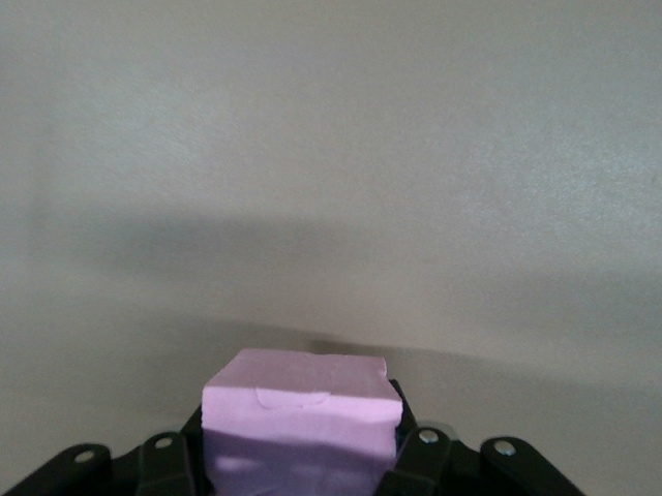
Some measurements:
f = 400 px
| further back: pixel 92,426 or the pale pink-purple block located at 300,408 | pixel 92,426 |
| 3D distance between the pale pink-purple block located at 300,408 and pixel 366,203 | 11.8 cm |
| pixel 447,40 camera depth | 19.7 cm |
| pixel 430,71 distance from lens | 19.9 cm |
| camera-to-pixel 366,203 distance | 20.9 cm |
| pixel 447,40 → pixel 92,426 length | 29.6 cm |
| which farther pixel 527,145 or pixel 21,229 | pixel 21,229 |
